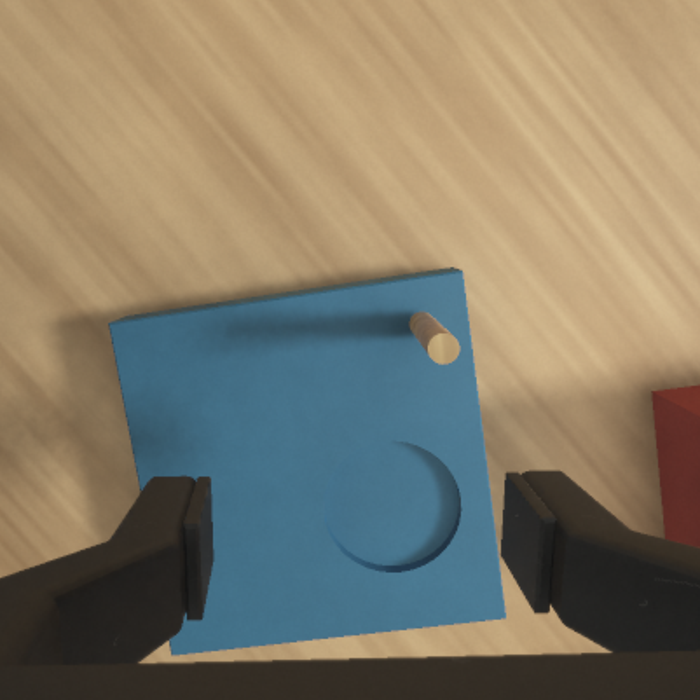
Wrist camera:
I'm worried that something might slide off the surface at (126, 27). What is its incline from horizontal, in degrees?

0

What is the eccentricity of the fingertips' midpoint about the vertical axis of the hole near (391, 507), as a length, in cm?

2.6

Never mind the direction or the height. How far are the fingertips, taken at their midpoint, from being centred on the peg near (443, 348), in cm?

3.1

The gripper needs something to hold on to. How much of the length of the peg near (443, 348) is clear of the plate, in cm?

3.6

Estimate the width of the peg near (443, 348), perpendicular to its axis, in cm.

0.6

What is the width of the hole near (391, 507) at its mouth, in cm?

3.6

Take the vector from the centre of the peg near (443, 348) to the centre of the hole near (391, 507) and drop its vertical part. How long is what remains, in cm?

4.9

